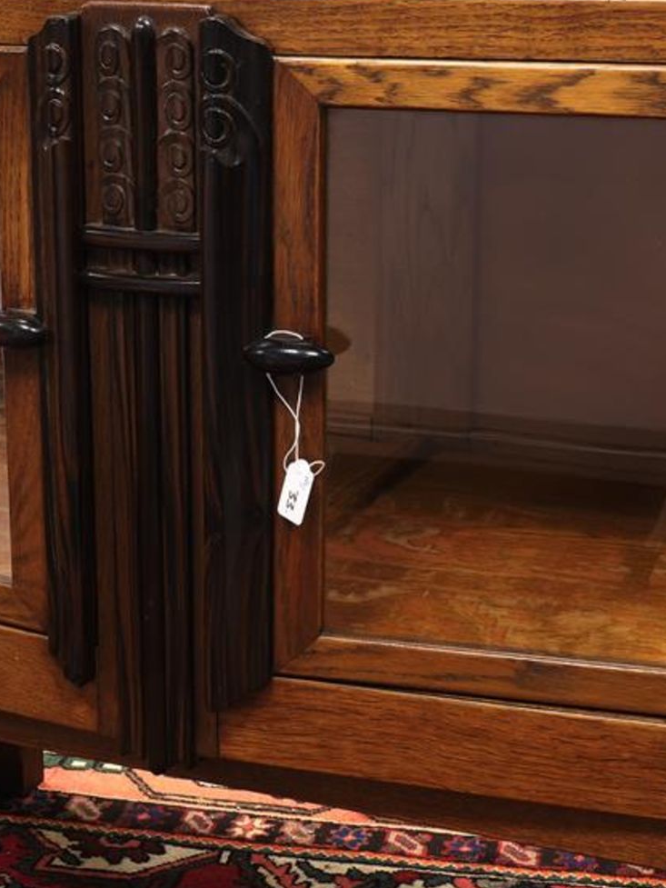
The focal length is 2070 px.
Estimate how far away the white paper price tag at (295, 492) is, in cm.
151.7
